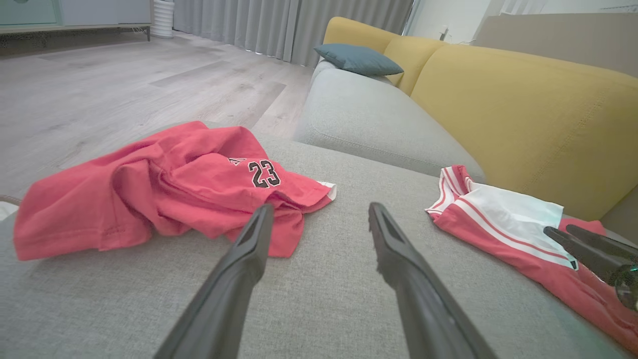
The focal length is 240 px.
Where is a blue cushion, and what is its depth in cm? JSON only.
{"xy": [356, 59], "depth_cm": 154.9}
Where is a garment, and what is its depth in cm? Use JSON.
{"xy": [164, 199], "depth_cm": 19.1}
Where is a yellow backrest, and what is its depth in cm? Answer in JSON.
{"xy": [523, 100], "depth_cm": 68.4}
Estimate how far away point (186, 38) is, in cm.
296.1
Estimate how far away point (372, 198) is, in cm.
33.7
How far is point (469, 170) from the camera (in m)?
0.679
